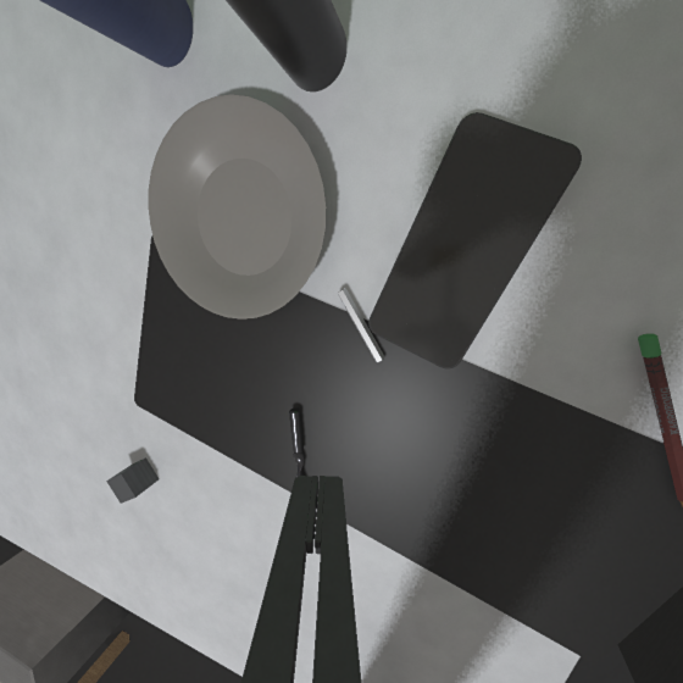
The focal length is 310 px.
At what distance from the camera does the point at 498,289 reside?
0.211 m

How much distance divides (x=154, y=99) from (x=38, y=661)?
1419mm

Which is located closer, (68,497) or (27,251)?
(27,251)

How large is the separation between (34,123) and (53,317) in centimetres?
20.6

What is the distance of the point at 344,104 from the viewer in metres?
0.221

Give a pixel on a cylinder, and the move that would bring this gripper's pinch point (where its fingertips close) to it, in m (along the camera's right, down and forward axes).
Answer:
(299, 37), offset (-0.014, -0.229, 0.046)

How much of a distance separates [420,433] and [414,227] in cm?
16.7

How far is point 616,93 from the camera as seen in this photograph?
0.578 feet

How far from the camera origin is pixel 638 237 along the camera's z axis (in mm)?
189

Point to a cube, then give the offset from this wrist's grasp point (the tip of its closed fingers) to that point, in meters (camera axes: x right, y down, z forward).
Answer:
[133,481], offset (-0.236, 0.107, 0.236)

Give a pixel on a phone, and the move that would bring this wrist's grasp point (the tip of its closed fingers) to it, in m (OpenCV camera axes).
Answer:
(471, 236), offset (0.097, -0.129, 0.081)

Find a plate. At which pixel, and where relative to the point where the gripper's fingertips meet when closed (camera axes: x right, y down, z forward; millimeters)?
[237,206], offset (-79, -171, 133)

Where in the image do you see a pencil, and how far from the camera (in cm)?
[664, 407], 19.8 cm

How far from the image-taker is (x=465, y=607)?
294 mm

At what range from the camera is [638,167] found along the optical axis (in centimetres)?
18.1

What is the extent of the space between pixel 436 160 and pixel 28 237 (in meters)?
0.448

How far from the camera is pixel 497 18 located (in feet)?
0.604

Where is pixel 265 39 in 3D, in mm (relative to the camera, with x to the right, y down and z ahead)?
(-43, -170, 173)

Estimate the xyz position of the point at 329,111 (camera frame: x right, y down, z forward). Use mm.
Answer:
(-8, -168, 225)

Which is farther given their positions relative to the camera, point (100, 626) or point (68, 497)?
point (100, 626)

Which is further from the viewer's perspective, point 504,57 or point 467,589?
point 467,589

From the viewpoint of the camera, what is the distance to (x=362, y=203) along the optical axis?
0.765 ft
